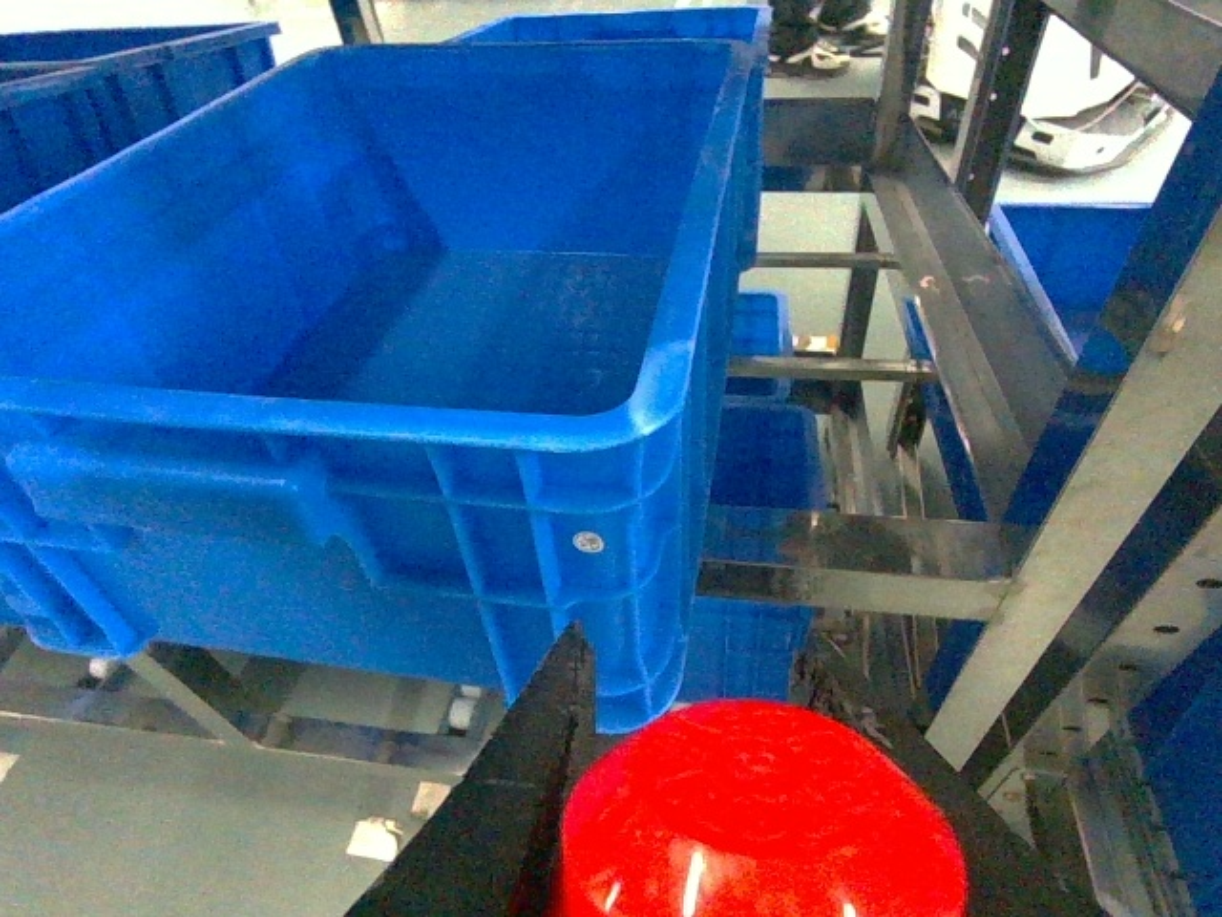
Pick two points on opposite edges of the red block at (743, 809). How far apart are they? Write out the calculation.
True span ≈ 3.3 cm
Edge pixels: (566, 809), (938, 809)
Apparent span = 938 - 566 = 372 px
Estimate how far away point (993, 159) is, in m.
0.898
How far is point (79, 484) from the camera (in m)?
0.243
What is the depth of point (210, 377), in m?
0.476
